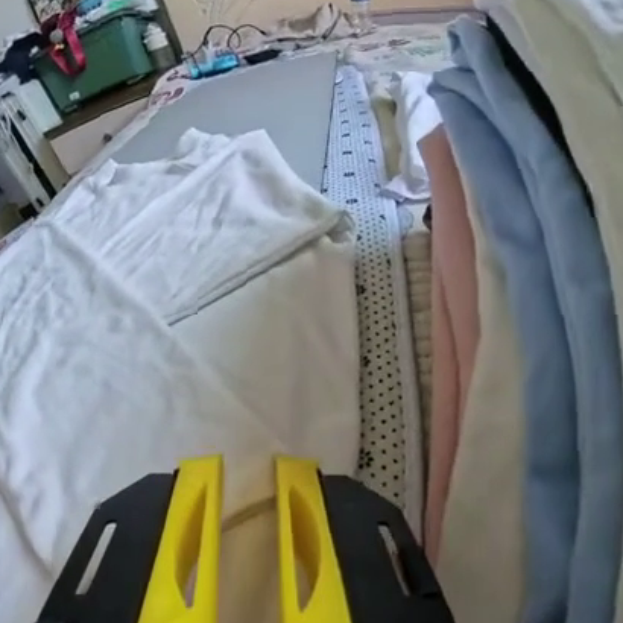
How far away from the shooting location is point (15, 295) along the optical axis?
1.721 feet

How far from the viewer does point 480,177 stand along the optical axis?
10.25 inches

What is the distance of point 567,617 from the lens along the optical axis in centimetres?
9.0

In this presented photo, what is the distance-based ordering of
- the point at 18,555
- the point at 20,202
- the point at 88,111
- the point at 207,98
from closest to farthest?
the point at 18,555, the point at 207,98, the point at 88,111, the point at 20,202

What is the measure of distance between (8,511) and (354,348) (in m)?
0.29

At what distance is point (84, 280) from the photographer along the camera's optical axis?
0.47m

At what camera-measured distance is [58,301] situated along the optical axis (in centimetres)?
45.6

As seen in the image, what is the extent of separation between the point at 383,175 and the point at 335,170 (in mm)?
69

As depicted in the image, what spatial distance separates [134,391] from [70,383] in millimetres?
75

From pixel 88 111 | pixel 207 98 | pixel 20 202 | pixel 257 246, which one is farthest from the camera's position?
pixel 20 202

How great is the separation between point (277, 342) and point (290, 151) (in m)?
0.44

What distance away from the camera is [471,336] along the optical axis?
0.24 meters

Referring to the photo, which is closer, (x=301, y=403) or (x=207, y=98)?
(x=301, y=403)

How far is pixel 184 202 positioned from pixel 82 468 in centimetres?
40.9

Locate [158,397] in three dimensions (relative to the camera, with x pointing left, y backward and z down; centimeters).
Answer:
(11.2, -29.8, 5.8)

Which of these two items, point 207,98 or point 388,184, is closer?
point 388,184

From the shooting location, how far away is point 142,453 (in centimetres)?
26.1

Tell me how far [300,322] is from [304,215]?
15.4cm

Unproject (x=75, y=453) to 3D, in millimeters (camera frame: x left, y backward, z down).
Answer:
(174, -271, 94)

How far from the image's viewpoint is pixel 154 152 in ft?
3.04

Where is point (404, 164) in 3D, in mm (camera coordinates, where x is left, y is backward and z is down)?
(-108, -506, -174)

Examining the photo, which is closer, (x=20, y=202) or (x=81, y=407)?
(x=81, y=407)

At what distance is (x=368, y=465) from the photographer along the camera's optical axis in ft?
0.81
